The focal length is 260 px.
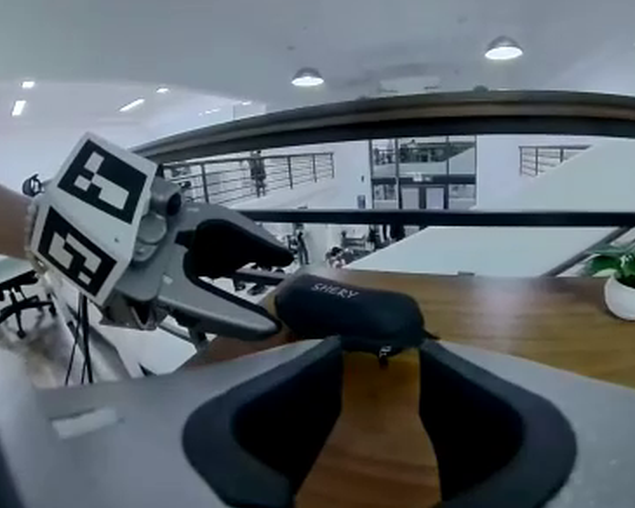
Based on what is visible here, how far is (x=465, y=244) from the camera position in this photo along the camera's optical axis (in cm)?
179.3

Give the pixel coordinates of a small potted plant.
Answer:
(630, 294)

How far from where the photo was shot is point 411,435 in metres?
0.16

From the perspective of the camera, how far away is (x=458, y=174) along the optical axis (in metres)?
4.99

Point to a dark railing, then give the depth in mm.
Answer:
[519, 108], 299 mm

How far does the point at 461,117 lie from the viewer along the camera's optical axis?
0.35 metres

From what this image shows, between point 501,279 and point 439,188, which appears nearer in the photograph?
point 501,279

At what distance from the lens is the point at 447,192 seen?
523.7cm

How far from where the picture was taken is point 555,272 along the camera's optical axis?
147.3cm

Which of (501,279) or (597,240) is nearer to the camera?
(501,279)

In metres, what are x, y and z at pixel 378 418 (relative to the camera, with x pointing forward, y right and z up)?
(0.180, 0.039, -0.123)

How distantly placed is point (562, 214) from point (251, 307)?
20.31 inches

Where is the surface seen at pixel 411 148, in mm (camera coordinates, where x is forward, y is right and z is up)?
(5360, 2081, 2384)

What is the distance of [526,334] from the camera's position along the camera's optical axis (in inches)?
8.22

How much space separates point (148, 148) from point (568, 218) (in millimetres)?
1116

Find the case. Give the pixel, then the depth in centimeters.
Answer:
(343, 298), 25.2 centimeters

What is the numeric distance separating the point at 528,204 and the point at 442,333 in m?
1.80

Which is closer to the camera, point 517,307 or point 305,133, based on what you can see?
point 517,307

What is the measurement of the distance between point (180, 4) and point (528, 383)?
386.1 cm

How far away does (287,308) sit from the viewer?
0.923ft
